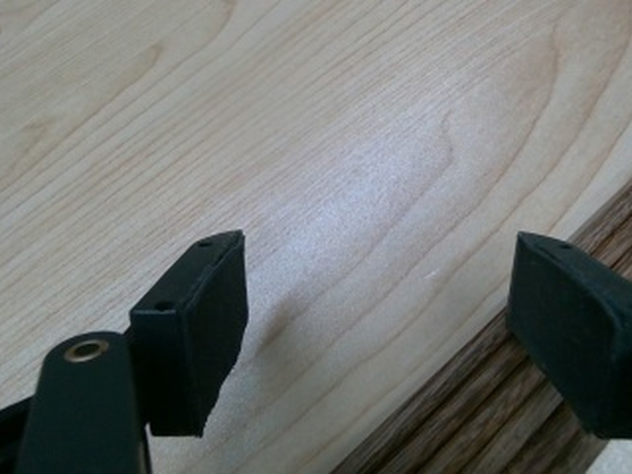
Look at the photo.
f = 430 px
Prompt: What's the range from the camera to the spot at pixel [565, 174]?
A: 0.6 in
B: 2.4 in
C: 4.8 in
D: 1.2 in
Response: C: 4.8 in

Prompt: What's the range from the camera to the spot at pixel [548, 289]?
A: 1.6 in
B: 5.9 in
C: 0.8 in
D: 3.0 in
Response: D: 3.0 in

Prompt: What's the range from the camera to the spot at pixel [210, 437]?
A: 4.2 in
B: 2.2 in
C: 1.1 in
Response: A: 4.2 in

